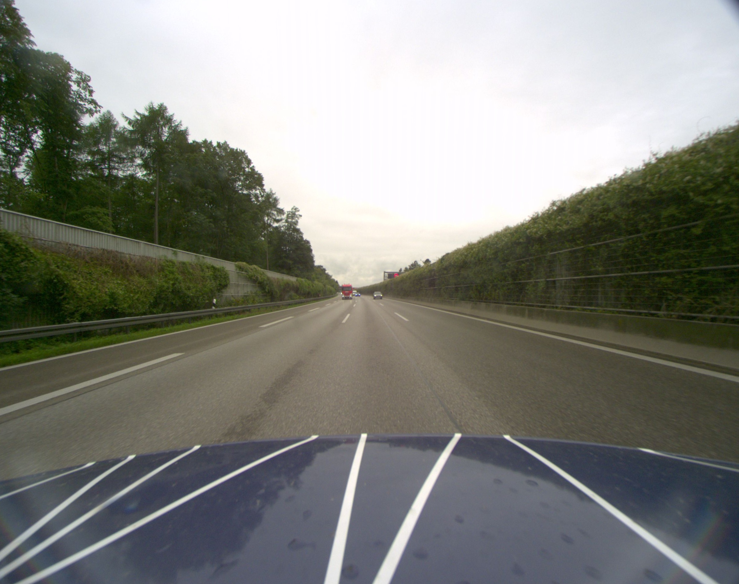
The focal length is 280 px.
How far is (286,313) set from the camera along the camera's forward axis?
24.2 m

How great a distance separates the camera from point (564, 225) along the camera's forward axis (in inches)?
394

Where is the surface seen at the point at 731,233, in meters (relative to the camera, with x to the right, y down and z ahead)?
(7.25, -1.18, 5.70)

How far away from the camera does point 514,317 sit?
12192mm

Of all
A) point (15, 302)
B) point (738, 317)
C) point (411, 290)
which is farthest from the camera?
point (411, 290)

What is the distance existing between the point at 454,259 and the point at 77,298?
69.2 ft

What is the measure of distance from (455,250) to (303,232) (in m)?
46.6

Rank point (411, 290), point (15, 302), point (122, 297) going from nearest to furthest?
1. point (15, 302)
2. point (122, 297)
3. point (411, 290)

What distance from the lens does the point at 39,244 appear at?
926 centimetres

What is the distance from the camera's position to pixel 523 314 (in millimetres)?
11603

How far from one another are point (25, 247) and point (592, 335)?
17492 mm

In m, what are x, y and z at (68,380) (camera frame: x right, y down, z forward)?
(-6.40, 1.87, 5.78)

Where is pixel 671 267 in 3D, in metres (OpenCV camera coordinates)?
(7.15, -0.57, 6.72)

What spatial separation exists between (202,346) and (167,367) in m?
2.80

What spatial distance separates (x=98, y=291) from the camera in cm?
1050

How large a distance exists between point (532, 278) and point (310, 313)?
15988 mm

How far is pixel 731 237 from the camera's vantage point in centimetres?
574

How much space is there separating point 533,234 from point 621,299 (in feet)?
14.0

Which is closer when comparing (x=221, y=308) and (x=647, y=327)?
(x=647, y=327)

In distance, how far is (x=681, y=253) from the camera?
21.3 ft

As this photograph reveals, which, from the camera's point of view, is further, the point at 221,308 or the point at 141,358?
the point at 221,308

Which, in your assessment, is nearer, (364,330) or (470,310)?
(364,330)

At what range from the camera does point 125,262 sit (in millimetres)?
12421
